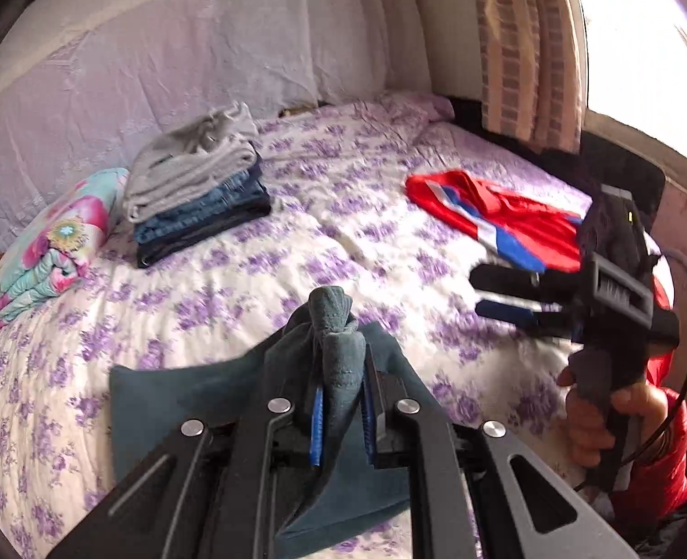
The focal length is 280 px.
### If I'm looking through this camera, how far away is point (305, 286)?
293 mm

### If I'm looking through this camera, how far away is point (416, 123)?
707 mm

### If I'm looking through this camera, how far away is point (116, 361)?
224 mm

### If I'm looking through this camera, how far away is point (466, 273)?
294 mm

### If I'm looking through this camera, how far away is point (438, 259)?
315 mm

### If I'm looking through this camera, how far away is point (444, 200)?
441 mm

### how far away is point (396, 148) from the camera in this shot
675 mm

